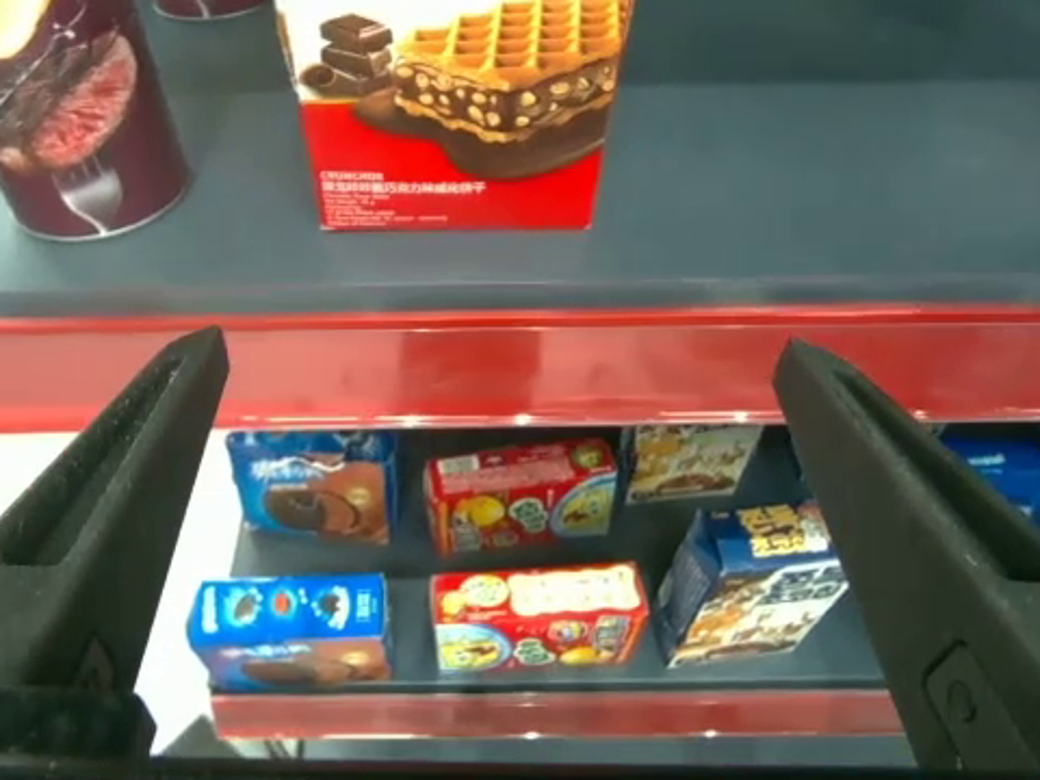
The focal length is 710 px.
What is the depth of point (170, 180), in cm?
26.2
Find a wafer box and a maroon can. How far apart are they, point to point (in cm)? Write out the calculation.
Wafer box: pixel (456, 89), depth ≈ 21.4 cm
Maroon can: pixel (42, 66), depth ≈ 21.3 cm
Gap in the image plane ≈ 12.6 cm
Depth gap = 21.4 - 21.3 = 0.1 cm
Distance = sqrt(gap in the image plane^2 + depth gap^2) = sqrt(12.6^2 + 0.1^2) = 12.6 cm
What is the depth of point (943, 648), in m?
0.083
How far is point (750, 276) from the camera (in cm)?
23.4
